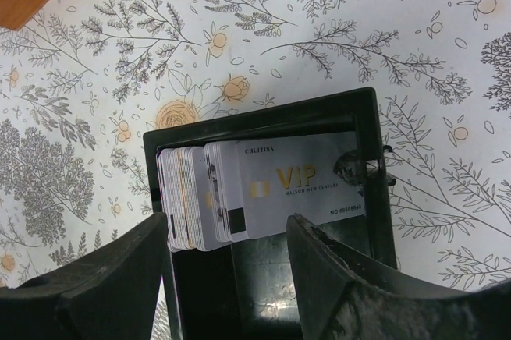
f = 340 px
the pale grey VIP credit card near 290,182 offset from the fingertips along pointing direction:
0.04 meters
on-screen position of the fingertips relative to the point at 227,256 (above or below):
above
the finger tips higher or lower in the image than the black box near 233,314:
higher
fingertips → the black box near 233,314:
0.13 meters
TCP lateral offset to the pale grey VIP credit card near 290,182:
0.04 meters right
